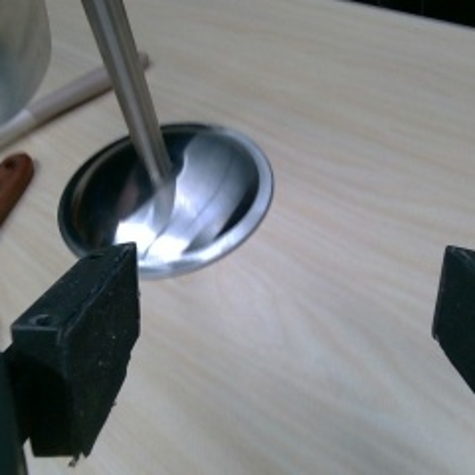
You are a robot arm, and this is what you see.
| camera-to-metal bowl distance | 29cm |
